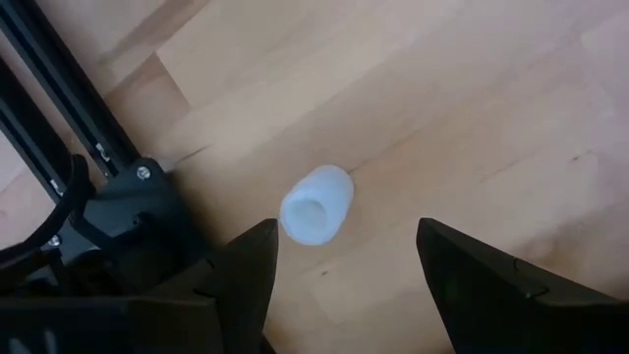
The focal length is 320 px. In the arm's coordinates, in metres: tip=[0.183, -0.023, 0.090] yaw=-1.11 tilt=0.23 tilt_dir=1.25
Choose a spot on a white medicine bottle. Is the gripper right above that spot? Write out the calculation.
White medicine bottle: at (316, 203)
Going straight down, the gripper lands at: (359, 178)
Error right in the image ≈ -0.018 m
Error up in the image ≈ -0.003 m
Image right, in the arm's axes = (cos(yaw), sin(yaw)) = (cos(-1.11), sin(-1.11)) = (0.445, -0.896)
Image up, in the arm's axes = (-sin(yaw), cos(yaw)) = (0.896, 0.445)
Move = error right × image right + error up × image up = -0.018 × (0.445, -0.896) + (-0.003) × (0.896, 0.445) = (-0.011, 0.015) m
Target = tip + move = (0.183, -0.023) + (-0.011, 0.015) = (0.172, -0.008) m
Length of the move = √((-0.011)² + 0.015²) = 0.019 m
Lined up (within 0.02 m)? 0.019 < 0.02, so yes
